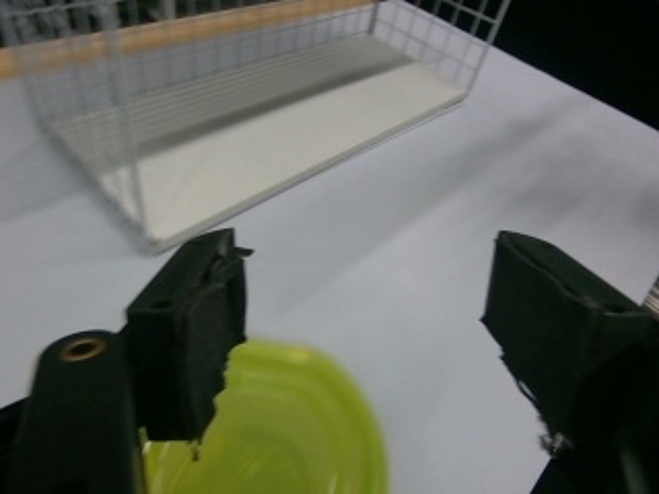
How far is the spot at (110,116) from where the picture was taken (inches)?
Roughly 14.3 in
From the camera's point of view, which is nearer: the spot at (128,297) or the spot at (254,173)?
The spot at (128,297)
distance camera the spot at (244,412)
I need it in inches.
Roughly 7.2 in
how far away is the spot at (495,217) from the camera in this shot
I need it in inches.
Roughly 15.2 in
What's the camera depth reading for the spot at (194,175) (inches)?
Roughly 13.1 in
What's the distance from my viewpoint to the spot at (1,134) (inches)?
Roughly 13.5 in
what is distance between the spot at (244,412) and the spot at (254,173)
I need it in inches.
Roughly 8.1 in
